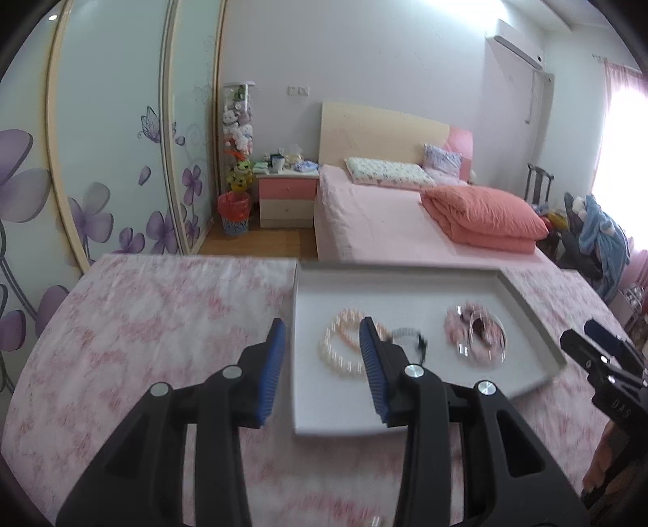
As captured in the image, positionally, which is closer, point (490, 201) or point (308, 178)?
point (490, 201)

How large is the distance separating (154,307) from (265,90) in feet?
6.631

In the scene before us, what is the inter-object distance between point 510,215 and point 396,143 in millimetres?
1230

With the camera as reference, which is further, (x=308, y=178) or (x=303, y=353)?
(x=308, y=178)

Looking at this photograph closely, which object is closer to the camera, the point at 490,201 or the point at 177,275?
the point at 177,275

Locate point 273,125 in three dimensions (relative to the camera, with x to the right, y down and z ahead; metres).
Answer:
(-0.416, -1.150, 1.810)

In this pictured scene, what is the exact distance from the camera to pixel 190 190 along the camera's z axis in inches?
56.53

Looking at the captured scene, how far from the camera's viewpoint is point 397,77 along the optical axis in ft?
5.315

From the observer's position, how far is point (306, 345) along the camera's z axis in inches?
9.45

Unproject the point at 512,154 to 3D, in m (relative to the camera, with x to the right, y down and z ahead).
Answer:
(2.181, -1.266, 2.037)

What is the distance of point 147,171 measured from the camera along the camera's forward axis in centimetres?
92.9

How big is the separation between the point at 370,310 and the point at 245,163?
183.9 cm

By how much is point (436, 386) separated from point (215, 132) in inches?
85.99

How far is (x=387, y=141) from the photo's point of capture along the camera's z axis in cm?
188.9

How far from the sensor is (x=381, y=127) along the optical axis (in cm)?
182.5

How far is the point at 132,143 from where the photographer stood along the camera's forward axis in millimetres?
749

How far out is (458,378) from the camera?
21.3 cm
